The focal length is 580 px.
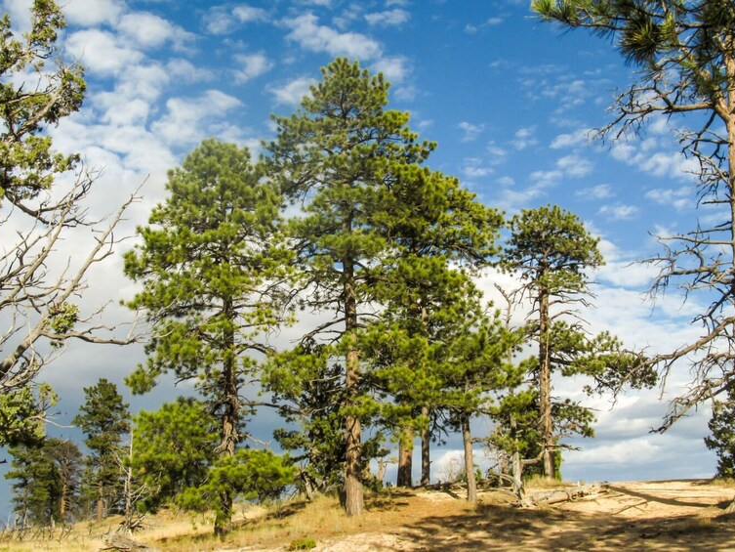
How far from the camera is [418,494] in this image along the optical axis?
22158 millimetres

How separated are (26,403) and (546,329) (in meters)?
21.6

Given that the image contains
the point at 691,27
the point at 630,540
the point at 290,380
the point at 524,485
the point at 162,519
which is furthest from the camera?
the point at 162,519

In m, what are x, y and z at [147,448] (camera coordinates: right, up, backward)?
(-6.48, -5.10, -17.12)

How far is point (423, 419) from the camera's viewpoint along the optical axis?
1828 cm

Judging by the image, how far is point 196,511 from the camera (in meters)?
17.3

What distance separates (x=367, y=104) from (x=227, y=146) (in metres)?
5.51

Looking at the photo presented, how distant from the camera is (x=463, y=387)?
64.6 feet

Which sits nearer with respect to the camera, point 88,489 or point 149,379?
point 149,379

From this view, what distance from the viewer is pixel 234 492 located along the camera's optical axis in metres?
17.4

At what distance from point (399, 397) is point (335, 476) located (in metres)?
4.79

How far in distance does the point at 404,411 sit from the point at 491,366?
331 cm

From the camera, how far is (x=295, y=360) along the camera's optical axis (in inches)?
722

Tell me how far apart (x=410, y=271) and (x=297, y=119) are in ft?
24.7

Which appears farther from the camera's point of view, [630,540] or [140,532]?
[140,532]

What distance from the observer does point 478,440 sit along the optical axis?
824 inches

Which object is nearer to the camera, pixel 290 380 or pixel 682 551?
pixel 682 551

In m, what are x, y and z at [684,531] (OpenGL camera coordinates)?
(6.71, -5.41, -12.45)

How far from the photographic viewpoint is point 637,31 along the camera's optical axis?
866cm

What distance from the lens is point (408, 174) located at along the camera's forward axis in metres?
20.0

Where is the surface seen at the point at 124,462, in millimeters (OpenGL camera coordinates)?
(-7324, -5616, -17470)

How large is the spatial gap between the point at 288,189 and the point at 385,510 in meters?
12.1

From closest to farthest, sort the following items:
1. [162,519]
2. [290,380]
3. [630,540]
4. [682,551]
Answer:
[682,551] → [630,540] → [290,380] → [162,519]
